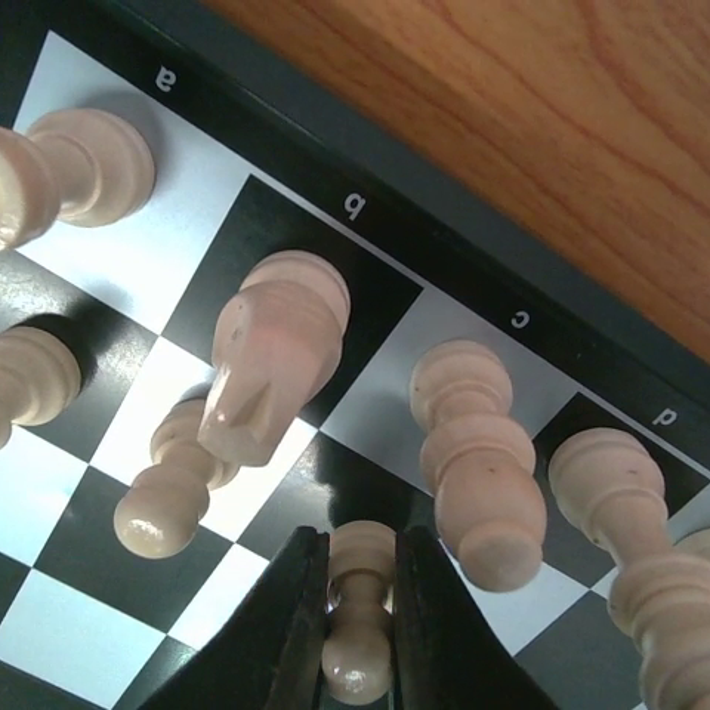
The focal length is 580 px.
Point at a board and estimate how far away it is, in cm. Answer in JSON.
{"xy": [18, 602], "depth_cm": 12.4}
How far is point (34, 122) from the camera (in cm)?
8.4
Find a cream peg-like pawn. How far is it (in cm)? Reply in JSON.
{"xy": [478, 454], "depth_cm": 6.8}
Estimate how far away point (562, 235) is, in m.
0.10
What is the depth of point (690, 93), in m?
0.09
